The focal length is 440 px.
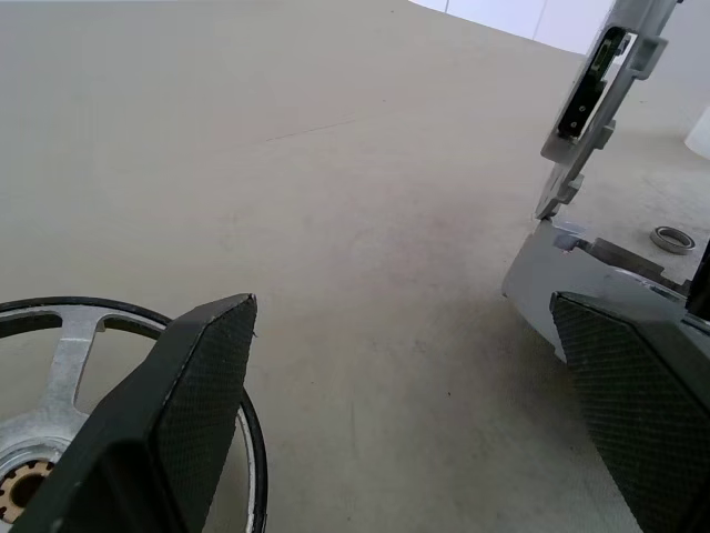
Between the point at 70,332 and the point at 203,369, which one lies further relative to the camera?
the point at 70,332

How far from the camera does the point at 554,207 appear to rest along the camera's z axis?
0.159 metres

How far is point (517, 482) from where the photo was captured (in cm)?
15.5

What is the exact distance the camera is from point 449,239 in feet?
0.874

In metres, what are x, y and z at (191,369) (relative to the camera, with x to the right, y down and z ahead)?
(-0.025, 0.016, 0.066)

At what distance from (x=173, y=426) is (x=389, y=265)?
7.36 inches

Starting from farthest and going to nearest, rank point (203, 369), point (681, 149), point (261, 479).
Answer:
point (681, 149) → point (261, 479) → point (203, 369)

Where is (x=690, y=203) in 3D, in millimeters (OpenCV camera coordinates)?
(266, -49, 344)

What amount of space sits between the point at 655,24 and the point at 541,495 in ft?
0.511

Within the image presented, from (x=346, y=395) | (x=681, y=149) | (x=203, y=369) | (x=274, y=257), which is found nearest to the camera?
(x=203, y=369)

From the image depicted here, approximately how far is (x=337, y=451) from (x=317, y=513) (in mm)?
22

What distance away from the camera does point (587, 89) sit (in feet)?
0.483

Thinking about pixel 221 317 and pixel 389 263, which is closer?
pixel 221 317

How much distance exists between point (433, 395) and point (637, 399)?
4.41 inches

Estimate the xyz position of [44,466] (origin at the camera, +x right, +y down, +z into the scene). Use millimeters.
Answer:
(-82, 53, 115)

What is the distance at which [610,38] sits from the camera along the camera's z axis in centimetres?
13.8

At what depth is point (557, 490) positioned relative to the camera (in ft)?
0.506

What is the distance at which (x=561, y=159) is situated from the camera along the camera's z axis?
0.160m

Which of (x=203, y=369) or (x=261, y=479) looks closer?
(x=203, y=369)

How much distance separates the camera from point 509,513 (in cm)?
14.5

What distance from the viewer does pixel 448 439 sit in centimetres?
16.4

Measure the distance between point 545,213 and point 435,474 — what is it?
0.338 feet

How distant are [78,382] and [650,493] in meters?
0.137
